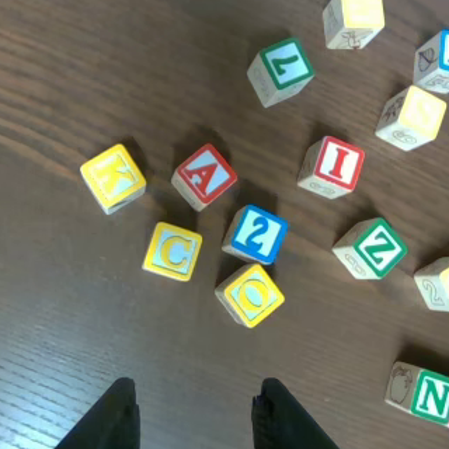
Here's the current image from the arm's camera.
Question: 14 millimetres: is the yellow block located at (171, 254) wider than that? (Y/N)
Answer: Y

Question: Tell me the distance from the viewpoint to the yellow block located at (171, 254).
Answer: 277 millimetres

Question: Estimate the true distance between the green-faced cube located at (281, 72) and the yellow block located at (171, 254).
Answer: 140 millimetres

